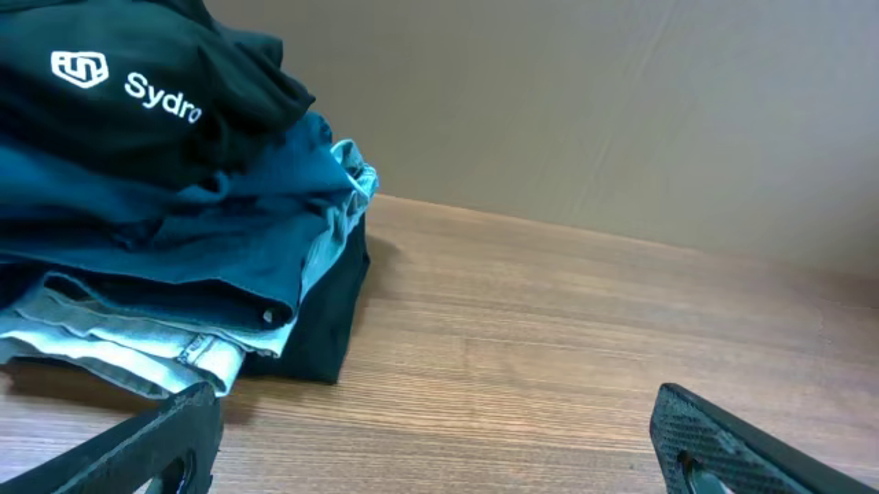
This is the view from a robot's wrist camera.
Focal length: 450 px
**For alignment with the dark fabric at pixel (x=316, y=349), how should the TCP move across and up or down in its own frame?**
To center the dark fabric at pixel (x=316, y=349) on the tool axis, the gripper moves 8.8 cm left and 13.2 cm down.

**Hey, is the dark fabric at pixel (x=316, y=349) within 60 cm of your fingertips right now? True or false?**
true

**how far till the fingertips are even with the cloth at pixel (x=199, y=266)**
The approach depth from the fingertips to the cloth at pixel (x=199, y=266) is about 15.3 cm.

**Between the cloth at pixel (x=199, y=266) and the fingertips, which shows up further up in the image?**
The cloth at pixel (x=199, y=266) is further up in the image.

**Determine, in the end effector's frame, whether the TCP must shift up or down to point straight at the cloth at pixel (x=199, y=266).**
For pointing at the cloth at pixel (x=199, y=266), the required vertical shift in the end effector's frame is down.

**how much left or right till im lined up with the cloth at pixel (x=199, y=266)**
Relative to the jaws, the side-to-side position of the cloth at pixel (x=199, y=266) is 13.8 cm left.

